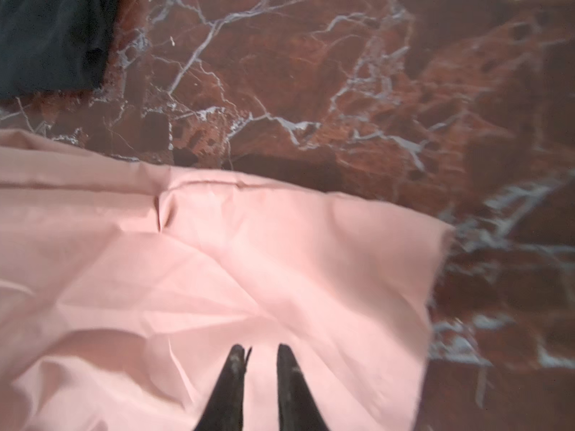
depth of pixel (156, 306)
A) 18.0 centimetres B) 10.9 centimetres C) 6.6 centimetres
A)
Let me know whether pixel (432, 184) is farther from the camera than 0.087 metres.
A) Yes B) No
A)
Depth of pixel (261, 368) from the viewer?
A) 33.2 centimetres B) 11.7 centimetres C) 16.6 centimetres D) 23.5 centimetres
C)
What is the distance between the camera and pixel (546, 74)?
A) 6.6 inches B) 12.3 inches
A)
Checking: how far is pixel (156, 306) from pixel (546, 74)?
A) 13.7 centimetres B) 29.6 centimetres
B)
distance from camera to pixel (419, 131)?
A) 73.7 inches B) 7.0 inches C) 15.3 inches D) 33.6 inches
B)
